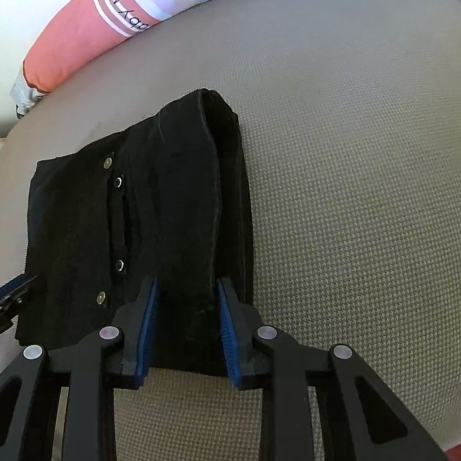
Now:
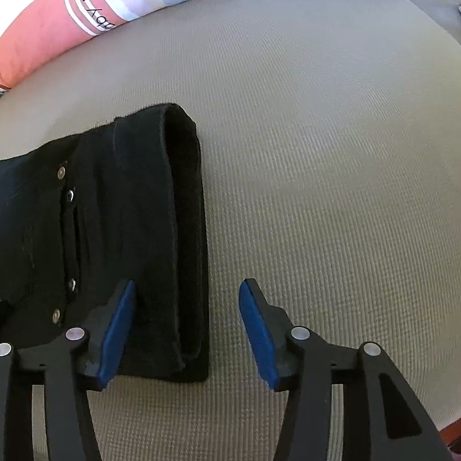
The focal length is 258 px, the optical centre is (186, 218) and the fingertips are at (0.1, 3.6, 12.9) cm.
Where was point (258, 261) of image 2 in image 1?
[300, 251]
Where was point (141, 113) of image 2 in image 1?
[182, 100]
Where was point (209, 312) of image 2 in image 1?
[252, 303]
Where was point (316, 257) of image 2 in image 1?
[358, 249]
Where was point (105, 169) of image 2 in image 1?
[151, 157]
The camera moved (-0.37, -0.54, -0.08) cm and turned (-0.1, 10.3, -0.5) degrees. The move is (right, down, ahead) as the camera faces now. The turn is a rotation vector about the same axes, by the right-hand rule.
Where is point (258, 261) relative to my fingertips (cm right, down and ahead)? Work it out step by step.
Match in image 1: (300, 251)
Lens distortion: too large to triangulate
Estimated depth ≈ 15.4 cm
Right of the camera = (x - centre x) × depth / focal length = (258 - 186) × 15.4 / 258 = 4.3 cm
Down from the camera = (y - centre y) × depth / focal length = (261 - 218) × 15.4 / 258 = 2.6 cm
From the fingertips = (right, down, depth) - fingertips = (4.3, 2.6, 15.4) - (0.1, 3.6, 12.9) = (4.2, -1.0, 2.5) cm
Would the fingertips close on that exact spot? no
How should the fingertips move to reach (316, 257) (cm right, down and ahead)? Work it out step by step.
Match in image 1: (358, 249)
Lens distortion: too large to triangulate
Estimated depth ≈ 14.2 cm
Right of the camera ≈ 7.9 cm
Down from the camera ≈ 2.4 cm
From the fingertips = (right, down, depth) - fingertips = (7.9, 2.4, 14.2) - (0.1, 3.6, 12.9) = (7.8, -1.2, 1.3) cm
Would the fingertips close on that exact spot? no
